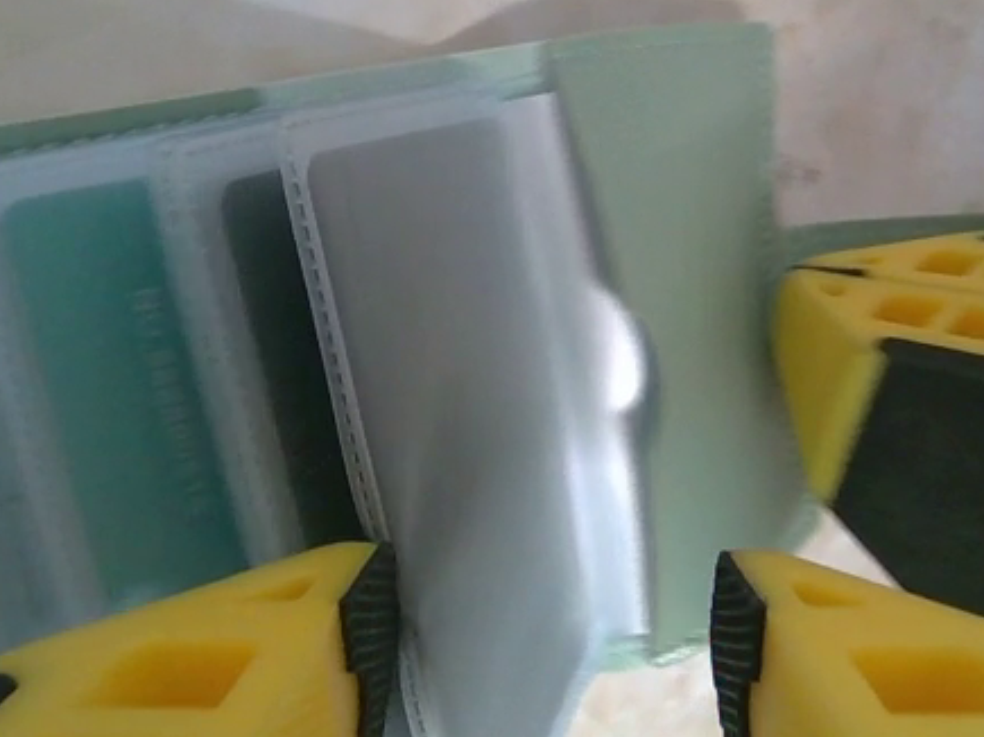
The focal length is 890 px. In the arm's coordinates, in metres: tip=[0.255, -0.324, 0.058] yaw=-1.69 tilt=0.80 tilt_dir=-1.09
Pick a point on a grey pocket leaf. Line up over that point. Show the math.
Grey pocket leaf: at (473, 394)
Spot straight below the gripper: (407, 519)
Offset right in the image ≈ 0.013 m
Offset up in the image ≈ 0.015 m
Image right, in the arm's axes = (cos(yaw), sin(yaw)) = (cos(-1.69), sin(-1.69)) = (-0.119, -0.993)
Image up, in the arm's axes = (-sin(yaw), cos(yaw)) = (0.993, -0.119)
Move = offset right × image right + offset up × image up = 0.013 × (-0.119, -0.993) + 0.015 × (0.993, -0.119) = (0.013, -0.015) m
Goal = tip + move = (0.255, -0.324) + (0.013, -0.015) = (0.268, -0.339) m
Length of the move = √(0.013² + (-0.015)²) = 0.01985 m
Lined up already (within 0.02 m)? 0.01985 < 0.02, so yes
